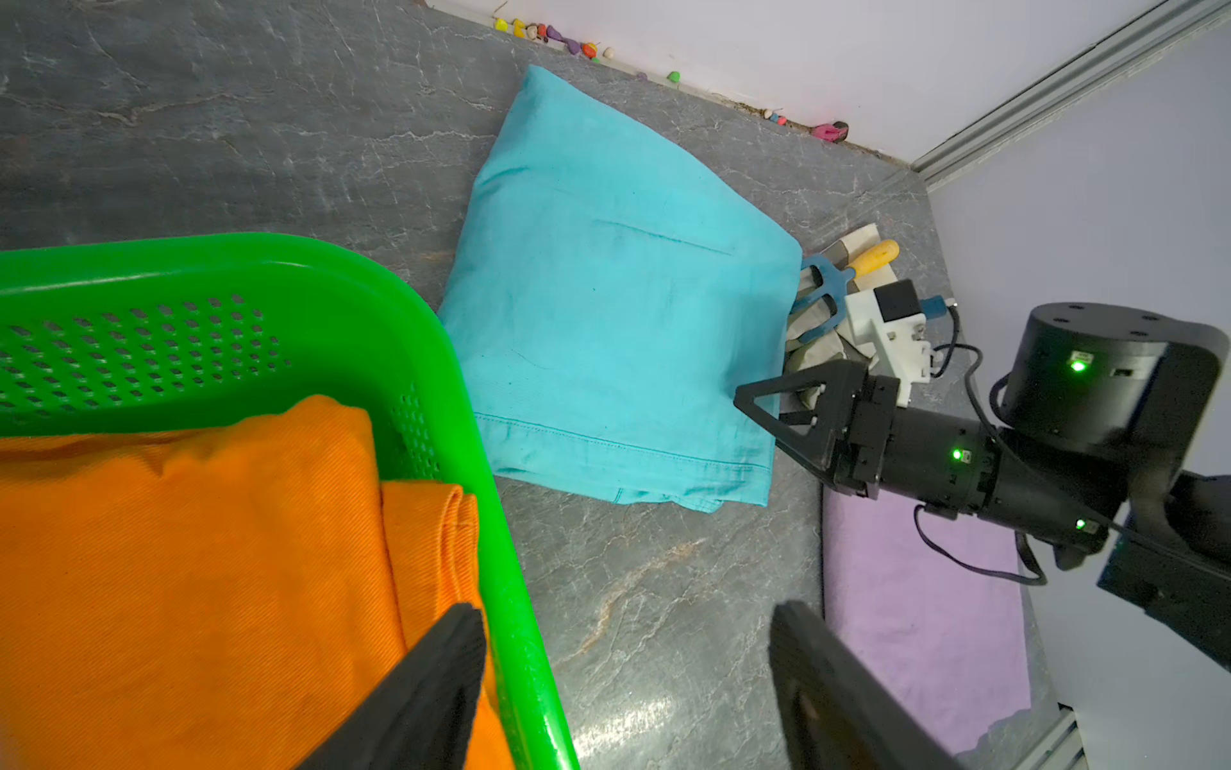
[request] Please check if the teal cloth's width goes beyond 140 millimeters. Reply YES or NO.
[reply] YES.
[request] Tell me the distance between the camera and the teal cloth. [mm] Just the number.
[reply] 319
